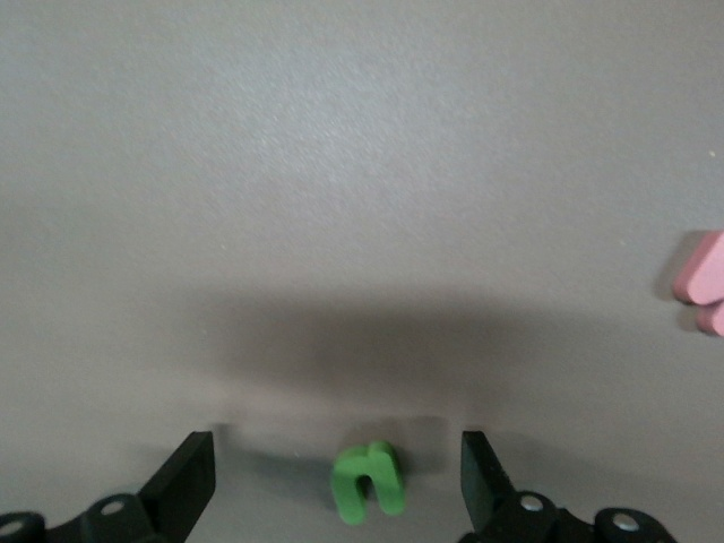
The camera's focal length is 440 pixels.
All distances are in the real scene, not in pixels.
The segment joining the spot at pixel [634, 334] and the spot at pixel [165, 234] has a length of 6 inches.
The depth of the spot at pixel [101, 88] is 6 inches.
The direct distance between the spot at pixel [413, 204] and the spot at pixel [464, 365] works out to 2 inches.
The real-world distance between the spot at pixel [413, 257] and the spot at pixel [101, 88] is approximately 5 inches.
